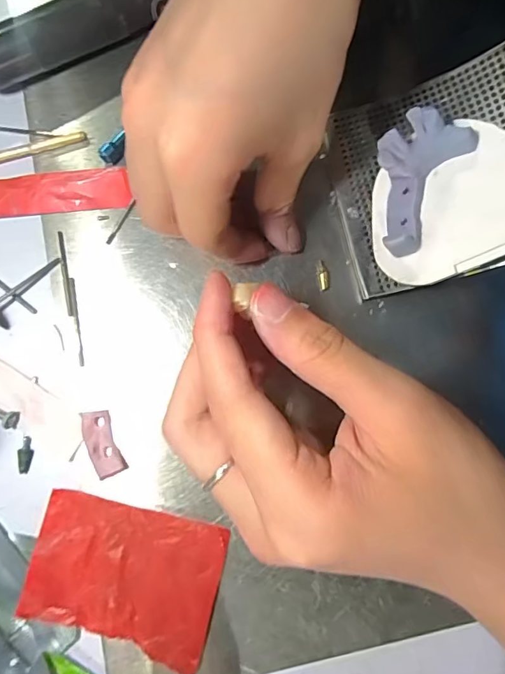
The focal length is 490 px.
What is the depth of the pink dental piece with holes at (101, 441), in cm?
22.9
